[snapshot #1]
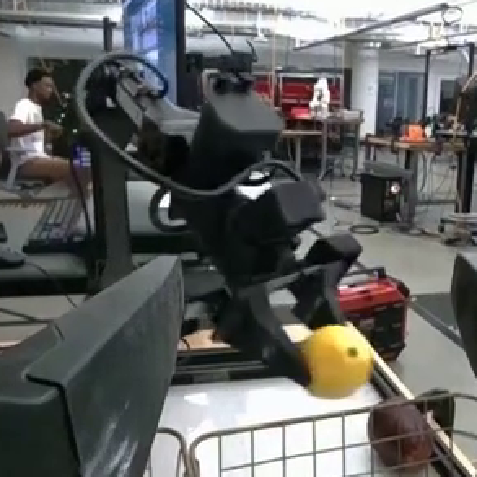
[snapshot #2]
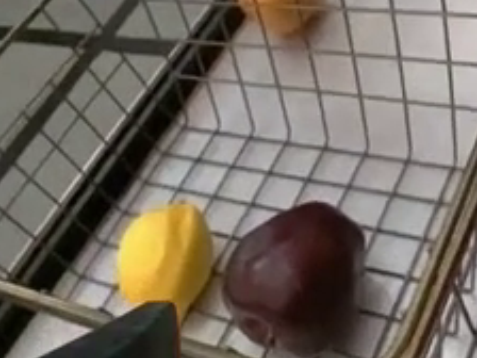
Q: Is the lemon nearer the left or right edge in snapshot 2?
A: left
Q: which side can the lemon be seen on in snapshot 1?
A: right
